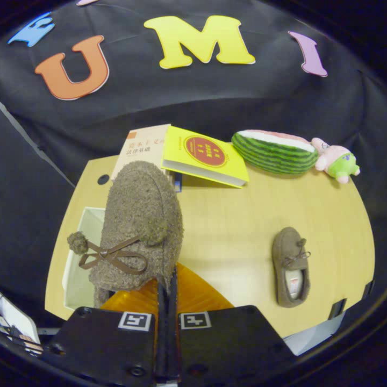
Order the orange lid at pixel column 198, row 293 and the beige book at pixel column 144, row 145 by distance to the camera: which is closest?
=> the orange lid
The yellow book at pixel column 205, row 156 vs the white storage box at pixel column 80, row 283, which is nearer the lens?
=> the white storage box
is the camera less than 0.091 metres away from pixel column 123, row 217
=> no
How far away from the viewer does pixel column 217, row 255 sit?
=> 0.40 metres
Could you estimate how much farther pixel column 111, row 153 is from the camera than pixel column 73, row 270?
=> 0.50 metres
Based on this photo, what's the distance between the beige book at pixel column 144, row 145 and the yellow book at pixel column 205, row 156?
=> 0.21 metres
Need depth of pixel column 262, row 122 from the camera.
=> 0.65 metres
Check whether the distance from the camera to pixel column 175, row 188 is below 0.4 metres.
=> no
